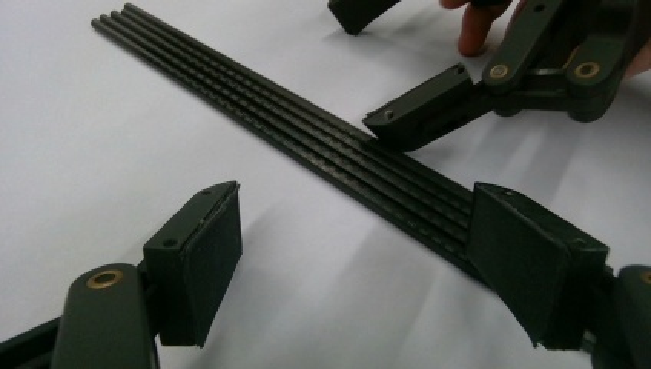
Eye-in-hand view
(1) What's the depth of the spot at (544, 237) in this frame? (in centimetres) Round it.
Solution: 7 cm
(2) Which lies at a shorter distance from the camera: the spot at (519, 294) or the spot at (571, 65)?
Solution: the spot at (519, 294)
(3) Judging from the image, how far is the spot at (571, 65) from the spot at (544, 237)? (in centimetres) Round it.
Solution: 6 cm
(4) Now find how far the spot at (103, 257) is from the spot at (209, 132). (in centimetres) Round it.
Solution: 6 cm
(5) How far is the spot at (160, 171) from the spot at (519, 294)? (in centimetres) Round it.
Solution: 12 cm
